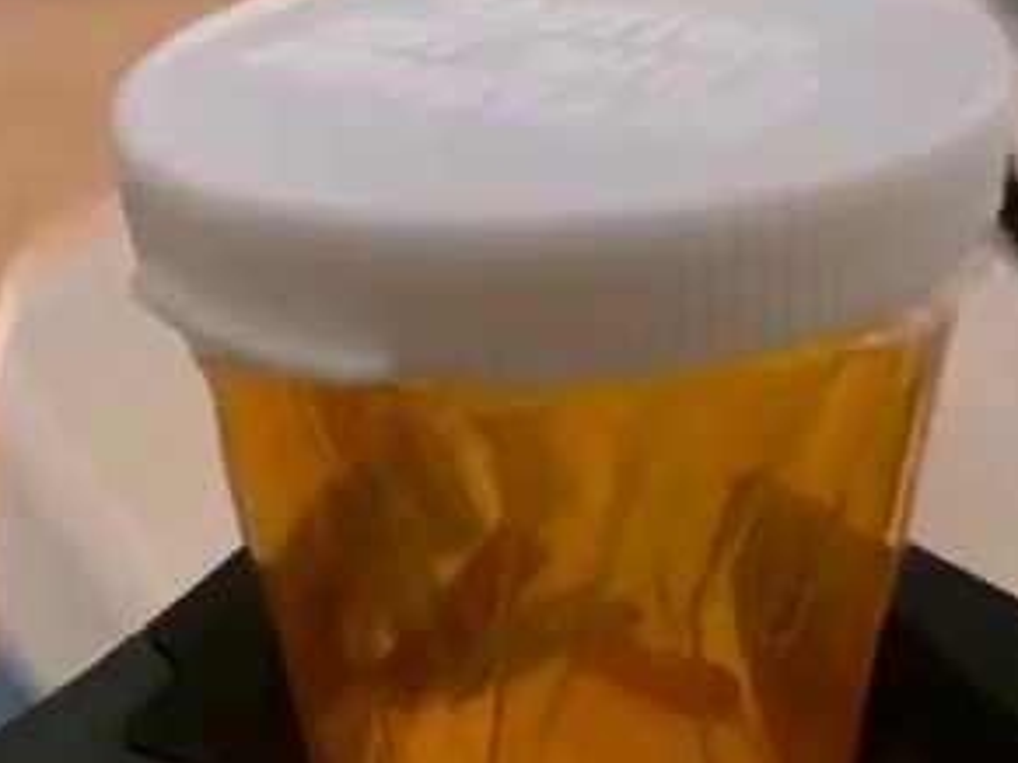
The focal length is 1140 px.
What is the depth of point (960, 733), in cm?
6.7
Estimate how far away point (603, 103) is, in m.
0.07
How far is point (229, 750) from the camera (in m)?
0.06
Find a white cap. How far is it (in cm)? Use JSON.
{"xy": [554, 162], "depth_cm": 6.1}
